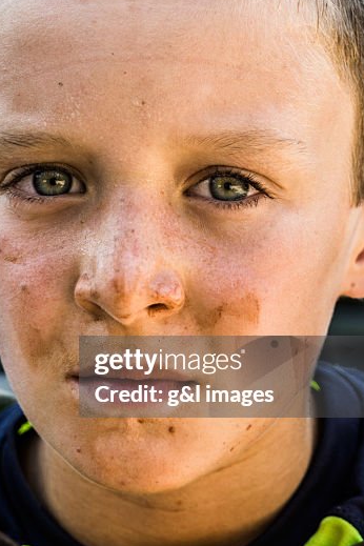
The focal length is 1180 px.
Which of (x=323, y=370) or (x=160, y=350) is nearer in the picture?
(x=160, y=350)

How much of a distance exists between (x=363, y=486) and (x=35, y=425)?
0.45 meters

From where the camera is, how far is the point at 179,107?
1.25 meters

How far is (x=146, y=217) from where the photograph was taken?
125 cm

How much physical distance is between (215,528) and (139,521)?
0.32 ft

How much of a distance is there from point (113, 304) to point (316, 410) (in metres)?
0.51

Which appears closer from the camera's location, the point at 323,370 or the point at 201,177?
the point at 201,177

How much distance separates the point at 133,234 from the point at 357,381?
0.62 metres

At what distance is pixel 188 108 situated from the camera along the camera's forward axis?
49.4 inches

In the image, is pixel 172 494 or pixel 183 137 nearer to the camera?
pixel 183 137

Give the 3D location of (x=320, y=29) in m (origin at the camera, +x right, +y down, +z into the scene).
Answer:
(0.16, -0.29, 1.39)

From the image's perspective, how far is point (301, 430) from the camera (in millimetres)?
1593

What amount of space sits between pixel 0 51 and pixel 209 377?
447 mm

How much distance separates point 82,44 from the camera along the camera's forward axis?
128 cm

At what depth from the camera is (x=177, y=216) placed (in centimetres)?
127

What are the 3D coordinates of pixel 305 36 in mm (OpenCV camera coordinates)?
(144, -275, 1363)

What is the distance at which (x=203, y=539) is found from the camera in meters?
1.54

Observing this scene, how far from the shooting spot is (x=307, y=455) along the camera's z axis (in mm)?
1607

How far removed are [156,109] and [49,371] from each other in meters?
0.32

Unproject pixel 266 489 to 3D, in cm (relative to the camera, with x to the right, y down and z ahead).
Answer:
(11, 28, 155)

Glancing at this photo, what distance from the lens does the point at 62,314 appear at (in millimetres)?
1308
